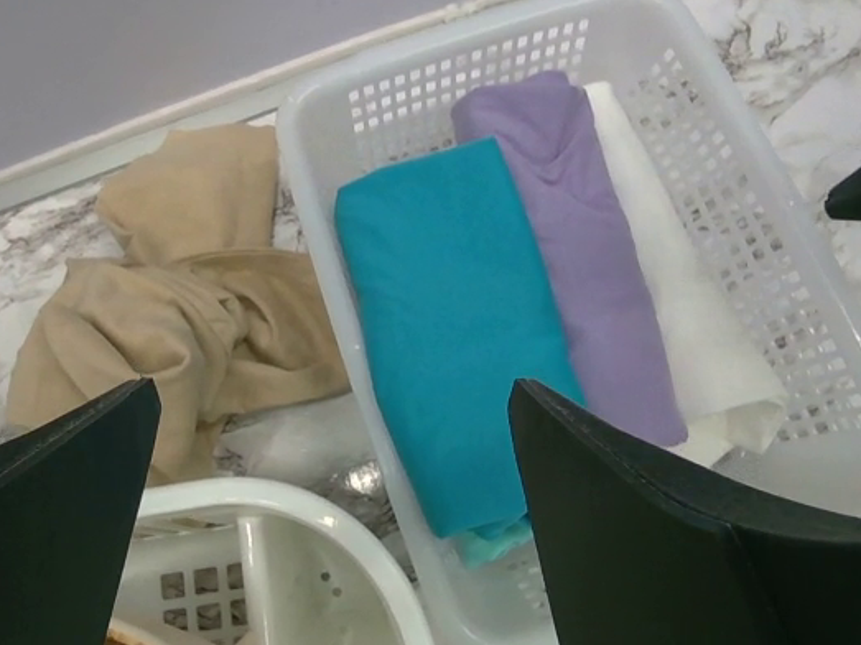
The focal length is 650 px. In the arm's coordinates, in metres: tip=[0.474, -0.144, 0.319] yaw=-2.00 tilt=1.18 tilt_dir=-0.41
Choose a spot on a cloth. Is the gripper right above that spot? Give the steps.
Cloth: pixel (539, 117)
Spot straight below the gripper: (367, 476)
Offset right in the image ≈ 0.109 m
Offset up in the image ≈ 0.205 m
Image right, in the arm's axes = (cos(yaw), sin(yaw)) = (cos(-2.00), sin(-2.00)) = (-0.416, -0.909)
Image up, in the arm's axes = (-sin(yaw), cos(yaw)) = (0.909, -0.416)
Move = offset right · image right + offset up · image up = 0.109 · (-0.416, -0.909) + 0.205 · (0.909, -0.416) = (0.141, -0.184) m
New position = tip + move = (0.474, -0.144) + (0.141, -0.184) = (0.615, -0.328) m
Distance to move = √(0.141² + (-0.184)²) = 0.232 m
Lined up (within 0.02 m)? 0.232 ≥ 0.02, so no
